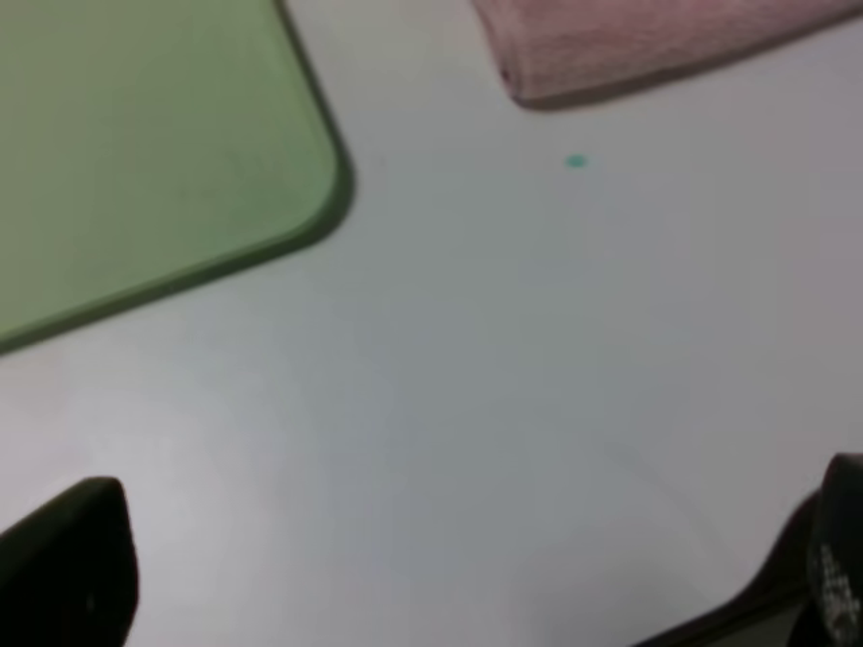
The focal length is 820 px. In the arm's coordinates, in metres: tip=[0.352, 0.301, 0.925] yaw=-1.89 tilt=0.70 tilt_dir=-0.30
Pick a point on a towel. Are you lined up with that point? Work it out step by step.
Towel: pixel (556, 47)
Where the gripper would land if it went straight down: (456, 557)
Gap right in the image ≈ 0.047 m
Gap up in the image ≈ 0.206 m
Image right, in the arm's axes = (cos(yaw), sin(yaw)) = (cos(-1.89), sin(-1.89)) = (-0.314, -0.949)
Image up, in the arm's axes = (-sin(yaw), cos(yaw)) = (0.949, -0.314)
Move = gap right × image right + gap up × image up = 0.047 × (-0.314, -0.949) + 0.206 × (0.949, -0.314) = (0.181, -0.109) m
New position = tip + move = (0.352, 0.301) + (0.181, -0.109) = (0.533, 0.192) m
Distance to move = √(0.181² + (-0.109)²) = 0.211 m
Lined up (within 0.02 m)? 0.211 ≥ 0.02, so no
